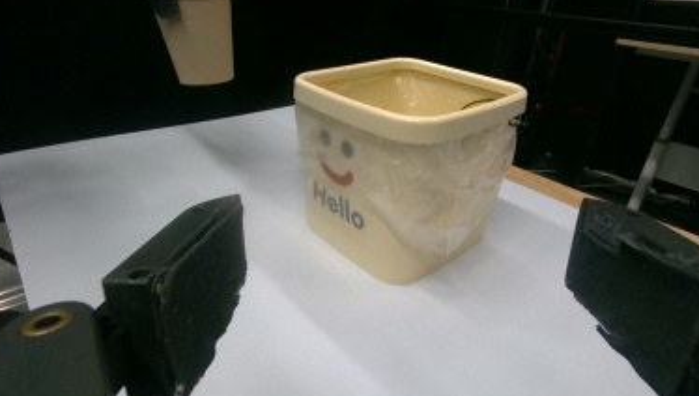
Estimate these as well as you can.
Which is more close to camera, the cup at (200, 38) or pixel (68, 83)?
cup at (200, 38)

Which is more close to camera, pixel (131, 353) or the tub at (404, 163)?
pixel (131, 353)

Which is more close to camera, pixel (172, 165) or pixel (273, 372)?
pixel (273, 372)

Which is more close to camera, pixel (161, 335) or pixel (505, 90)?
pixel (161, 335)

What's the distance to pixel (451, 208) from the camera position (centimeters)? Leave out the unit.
31.8

